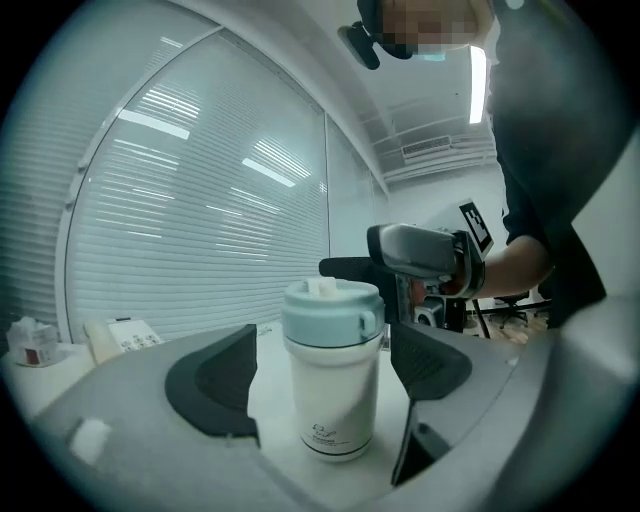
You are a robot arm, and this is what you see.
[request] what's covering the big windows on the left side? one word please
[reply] blinds
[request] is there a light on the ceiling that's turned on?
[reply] yes, there's one on
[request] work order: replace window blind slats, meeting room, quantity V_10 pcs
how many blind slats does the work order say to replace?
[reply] V_10 pcs
[request] Give the depth of the lid located at <332, 309> relative to the camera.
[reply] The lid located at <332, 309> sits about 90 mm away.
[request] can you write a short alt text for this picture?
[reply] a fisheye view of a gripper around a white cup with a light blue top, with a person standing nearby.
[request] From this vantage point, how far off is the point at <331, 214>?
[reply] About 1009 mm from the camera.
